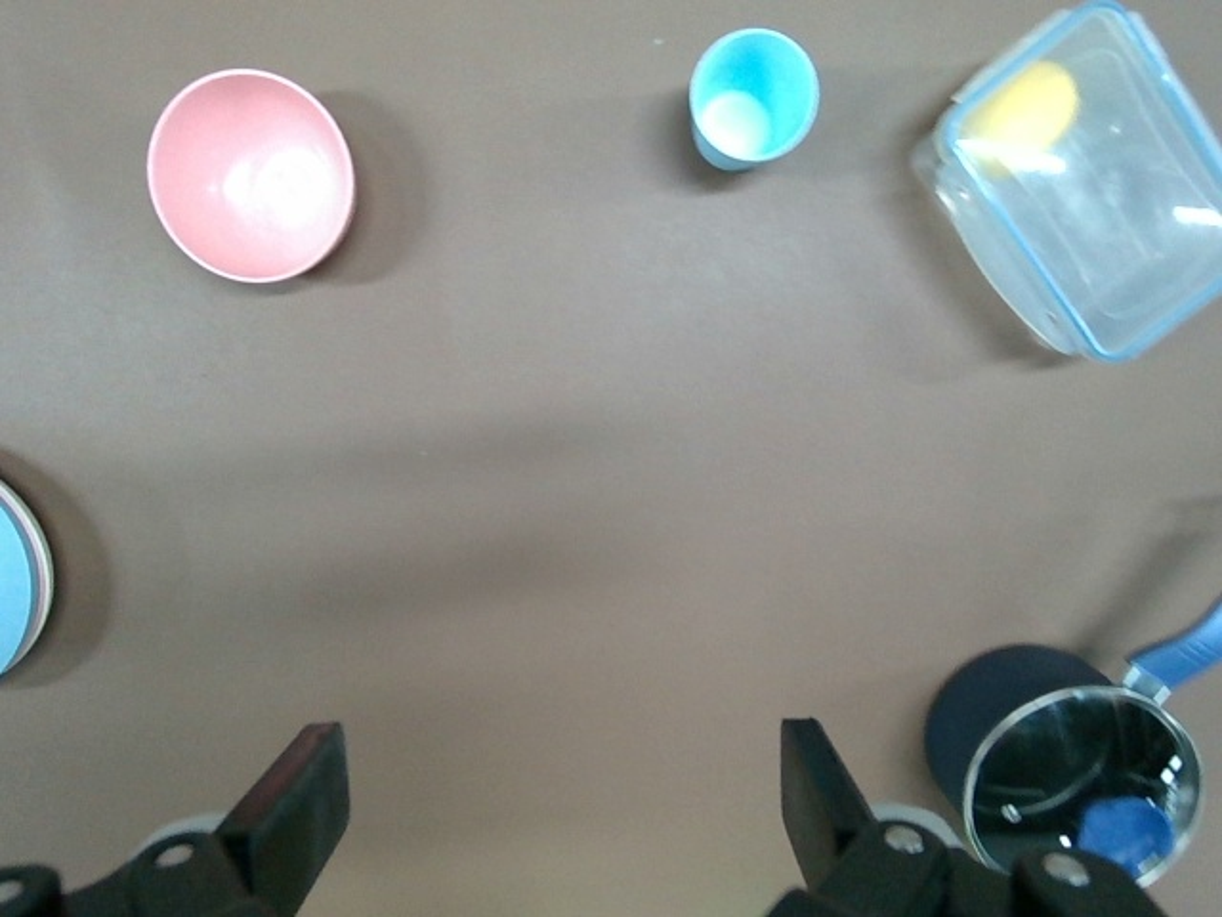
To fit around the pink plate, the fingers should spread thirteen centimetres.
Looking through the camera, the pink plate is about fifty-two centimetres away.
